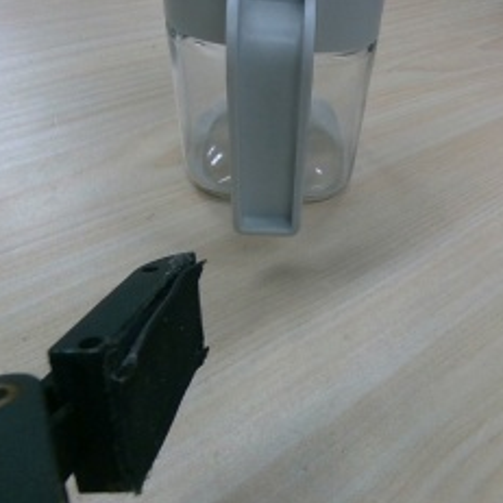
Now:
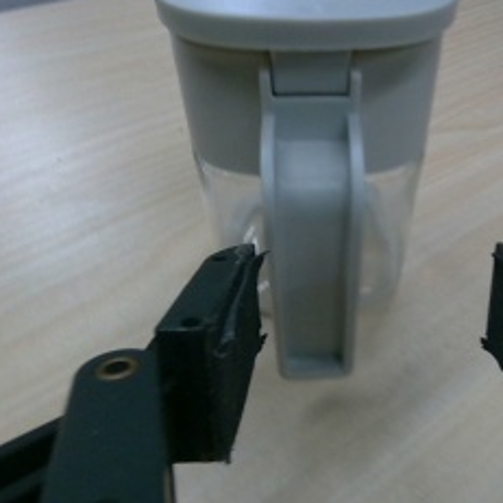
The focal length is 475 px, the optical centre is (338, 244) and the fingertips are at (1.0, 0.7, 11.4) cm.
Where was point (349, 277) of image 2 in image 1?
[299, 135]
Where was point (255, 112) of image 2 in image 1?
out of view
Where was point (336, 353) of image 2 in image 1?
[286, 215]
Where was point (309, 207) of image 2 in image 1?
[267, 55]
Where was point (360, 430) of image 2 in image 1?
[304, 292]
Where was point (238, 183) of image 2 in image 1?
[209, 58]
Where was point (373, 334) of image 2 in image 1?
[322, 222]
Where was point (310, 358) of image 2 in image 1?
[262, 217]
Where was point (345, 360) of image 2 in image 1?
[293, 221]
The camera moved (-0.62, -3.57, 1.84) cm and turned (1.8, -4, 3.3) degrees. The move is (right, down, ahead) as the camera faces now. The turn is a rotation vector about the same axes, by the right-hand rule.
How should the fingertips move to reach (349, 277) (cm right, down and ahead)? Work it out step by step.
In image 1: (299, 135)
Lens distortion: small
With the camera's turn undone = (299, 135) rotated by (-1.8, 4, -3.3) degrees = (327, 152)
Disparity in y = 152 - 277 = -125 px
Pixels from centre = 152 - 244 = -92 px
Depth = (focal length · move down - pixels from centre · move ahead) / disparity = (475 · (-3.57) - (-92) · 1.84) / (-125) = (-1695.75 - (-169.28)) / (-125) = -1526.47 / (-125) = 12.2 cm
Right of the camera = (x - centre x) · depth / focal length = (349 - 338) · 12.2 / 475 = 0.3 cm
Down from the camera = (y - centre y) · depth / focal length = (277 - 244) · 12.2 / 475 = 0.8 cm
Offset = (right, down, depth) - fingertips = (0.3, 0.8, 12.2) - (1.0, 0.7, 11.4) = (-0.7, 0.1, 0.8) cm
Between the fingers? maybe
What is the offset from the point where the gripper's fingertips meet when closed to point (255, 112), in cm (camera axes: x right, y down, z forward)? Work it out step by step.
In image 1: out of view, so can't triangulate
Estimated depth ≈ 12.0 cm
Right of the camera = (x - centre x) · depth / focal length = (255 - 338) · 12.0 / 475 = -2.1 cm
Down from the camera = (y - centre y) · depth / focal length = (112 - 244) · 12.0 / 475 = -3.3 cm
Offset = (right, down, depth) - fingertips = (-2.1, -3.3, 12.0) - (1.0, 0.7, 11.4) = (-3.1, -4.0, 0.6) cm
Between the fingers? no
